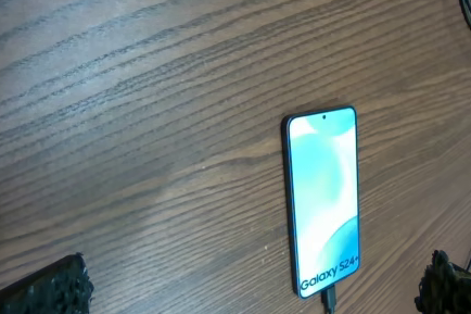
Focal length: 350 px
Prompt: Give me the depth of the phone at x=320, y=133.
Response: About 28 centimetres from the camera.

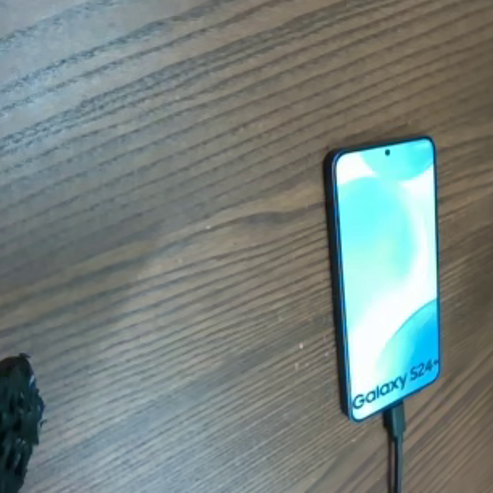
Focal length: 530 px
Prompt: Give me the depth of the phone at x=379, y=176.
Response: About 28 centimetres from the camera.

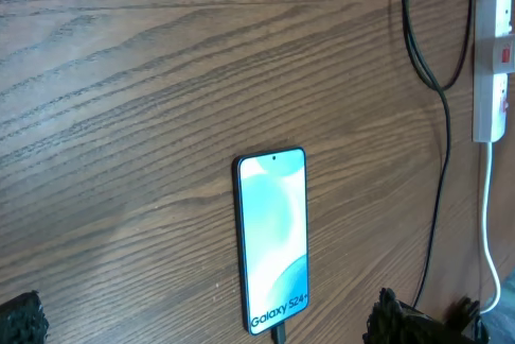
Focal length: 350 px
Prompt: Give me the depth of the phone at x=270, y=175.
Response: About 28 centimetres from the camera.

